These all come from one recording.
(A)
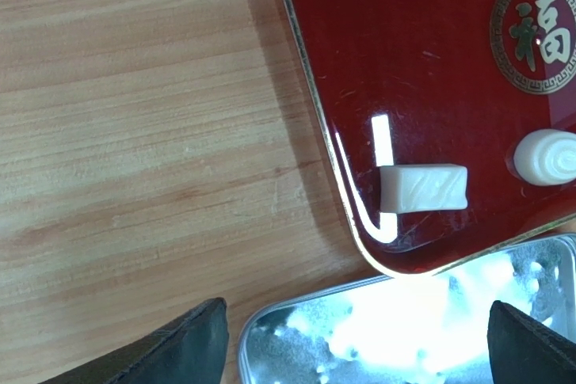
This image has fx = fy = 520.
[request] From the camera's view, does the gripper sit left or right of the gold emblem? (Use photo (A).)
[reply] Left
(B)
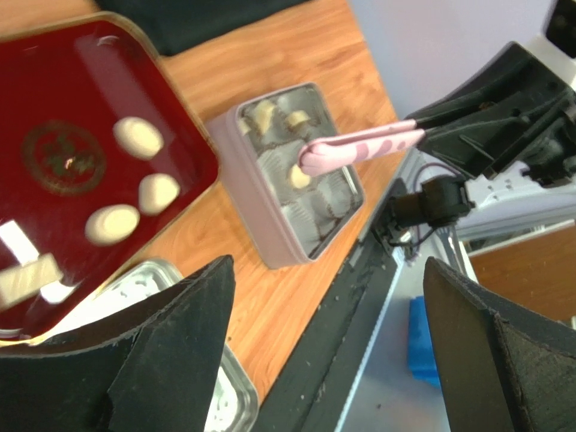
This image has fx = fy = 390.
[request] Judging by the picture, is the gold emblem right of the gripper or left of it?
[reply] Left
